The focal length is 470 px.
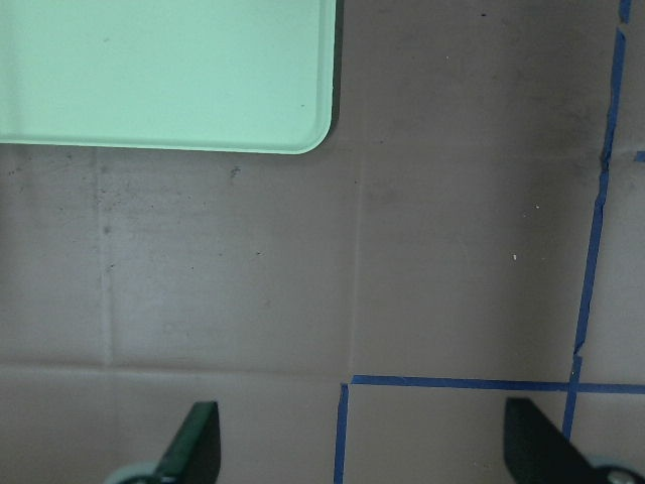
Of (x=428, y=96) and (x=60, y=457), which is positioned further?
(x=60, y=457)

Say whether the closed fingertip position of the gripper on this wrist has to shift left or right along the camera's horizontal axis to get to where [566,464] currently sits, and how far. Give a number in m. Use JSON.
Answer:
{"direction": "right", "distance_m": 0.046}

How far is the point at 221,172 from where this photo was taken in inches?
17.63

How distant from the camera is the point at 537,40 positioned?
0.427 metres

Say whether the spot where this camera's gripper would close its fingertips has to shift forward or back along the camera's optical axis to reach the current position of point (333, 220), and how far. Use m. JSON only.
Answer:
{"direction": "forward", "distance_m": 0.296}

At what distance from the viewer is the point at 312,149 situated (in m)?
0.443

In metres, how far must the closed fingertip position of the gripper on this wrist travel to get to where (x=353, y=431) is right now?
0.364

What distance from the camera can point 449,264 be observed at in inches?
18.21

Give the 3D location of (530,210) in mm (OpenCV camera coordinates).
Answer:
(196, -28, 453)

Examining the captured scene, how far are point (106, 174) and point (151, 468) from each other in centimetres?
31.6

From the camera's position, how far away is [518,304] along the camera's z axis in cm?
46.9

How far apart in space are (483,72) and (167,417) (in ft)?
1.540

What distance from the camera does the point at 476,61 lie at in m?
0.430

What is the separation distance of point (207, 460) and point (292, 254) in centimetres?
33.4

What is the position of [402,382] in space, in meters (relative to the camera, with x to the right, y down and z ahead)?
(0.077, 0.149, 0.484)

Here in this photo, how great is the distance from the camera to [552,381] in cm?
48.4

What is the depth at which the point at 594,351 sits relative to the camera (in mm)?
478

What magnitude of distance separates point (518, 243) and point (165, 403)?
39.7 cm

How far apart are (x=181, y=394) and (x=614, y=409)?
45.6 cm

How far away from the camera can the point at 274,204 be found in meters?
0.453

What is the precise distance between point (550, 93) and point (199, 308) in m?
0.398

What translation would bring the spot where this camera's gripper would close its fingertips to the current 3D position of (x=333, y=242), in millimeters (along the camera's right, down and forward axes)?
(-6, -56, 300)

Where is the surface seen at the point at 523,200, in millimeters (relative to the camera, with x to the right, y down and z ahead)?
(189, -37, 452)

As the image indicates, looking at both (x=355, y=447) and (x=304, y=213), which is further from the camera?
(x=355, y=447)

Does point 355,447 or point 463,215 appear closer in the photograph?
point 463,215
